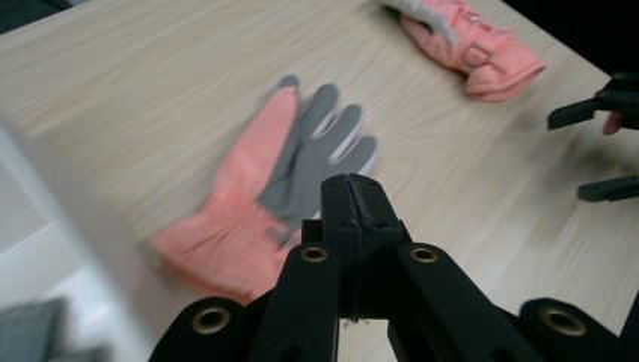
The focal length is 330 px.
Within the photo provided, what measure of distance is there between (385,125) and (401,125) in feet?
0.06

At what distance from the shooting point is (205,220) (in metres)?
0.25

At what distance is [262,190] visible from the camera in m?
0.27

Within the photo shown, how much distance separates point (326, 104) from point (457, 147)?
149mm

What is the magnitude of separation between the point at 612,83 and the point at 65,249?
1.608 ft

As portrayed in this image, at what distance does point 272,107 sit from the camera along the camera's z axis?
0.931ft

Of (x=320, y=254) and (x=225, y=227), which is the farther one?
(x=225, y=227)

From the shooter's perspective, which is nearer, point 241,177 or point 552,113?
point 241,177

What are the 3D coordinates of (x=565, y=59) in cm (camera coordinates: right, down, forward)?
(32.8, -16.2, 43.2)

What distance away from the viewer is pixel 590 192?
281 millimetres

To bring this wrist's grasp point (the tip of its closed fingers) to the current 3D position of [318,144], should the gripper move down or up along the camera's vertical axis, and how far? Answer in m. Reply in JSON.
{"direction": "up", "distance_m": 0.040}

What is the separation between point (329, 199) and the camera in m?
0.10

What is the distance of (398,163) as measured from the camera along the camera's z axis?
0.33 meters

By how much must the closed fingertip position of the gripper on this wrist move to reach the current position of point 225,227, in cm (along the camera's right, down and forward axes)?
(-8.2, 2.7, 13.6)

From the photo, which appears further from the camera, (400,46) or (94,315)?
(400,46)

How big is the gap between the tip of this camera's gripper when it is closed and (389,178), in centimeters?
21.1

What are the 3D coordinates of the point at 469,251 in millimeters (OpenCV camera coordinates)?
(136, 63, 296)

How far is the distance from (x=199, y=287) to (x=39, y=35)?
307 millimetres

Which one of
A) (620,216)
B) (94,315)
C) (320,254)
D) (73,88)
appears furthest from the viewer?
(620,216)

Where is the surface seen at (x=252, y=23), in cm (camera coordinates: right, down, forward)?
(-7.8, -18.3, 37.7)

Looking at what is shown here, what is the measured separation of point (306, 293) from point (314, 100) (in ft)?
0.86

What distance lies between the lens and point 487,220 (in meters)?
0.31

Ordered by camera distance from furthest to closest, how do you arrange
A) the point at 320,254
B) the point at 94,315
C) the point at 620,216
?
the point at 620,216 > the point at 94,315 > the point at 320,254

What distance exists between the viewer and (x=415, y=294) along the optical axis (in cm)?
6.4

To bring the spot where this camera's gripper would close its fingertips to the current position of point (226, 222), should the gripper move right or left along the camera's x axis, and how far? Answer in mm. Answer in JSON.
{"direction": "left", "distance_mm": 81}

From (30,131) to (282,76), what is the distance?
9.20 inches

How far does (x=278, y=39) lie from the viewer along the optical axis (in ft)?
1.22
